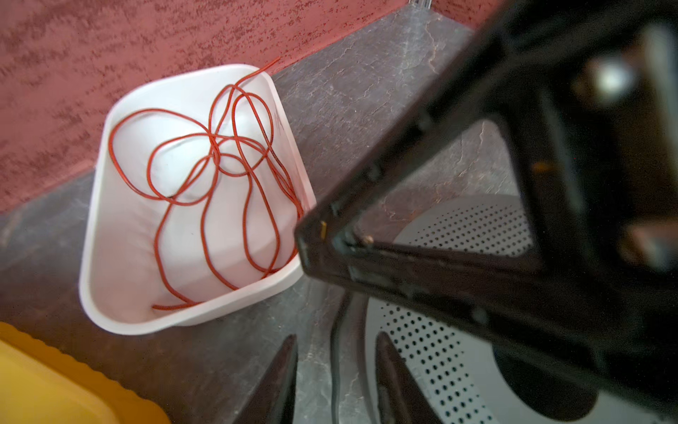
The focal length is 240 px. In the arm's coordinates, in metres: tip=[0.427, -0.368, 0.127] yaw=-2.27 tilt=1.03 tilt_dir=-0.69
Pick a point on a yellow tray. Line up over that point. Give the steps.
Yellow tray: pixel (53, 389)
Where the gripper would land: (337, 359)
Offset right in the picture ≈ -0.153 m
Offset up in the picture ≈ -0.014 m
Picture right, in the arm's axes = (cos(yaw), sin(yaw)) = (cos(-2.27), sin(-2.27)) = (-0.644, -0.765)
Picture up, in the arm's axes = (-sin(yaw), cos(yaw)) = (0.765, -0.644)
Move = offset right × picture right + offset up × picture up = -0.153 × (-0.644, -0.765) + (-0.014) × (0.765, -0.644) = (0.088, 0.126) m
Goal = tip + move = (0.427, -0.368) + (0.088, 0.126) = (0.515, -0.242) m
Length of the move = √(0.088² + 0.126²) = 0.154 m
Lined up before the move (within 0.02 m)? 0.154 ≥ 0.02, so no
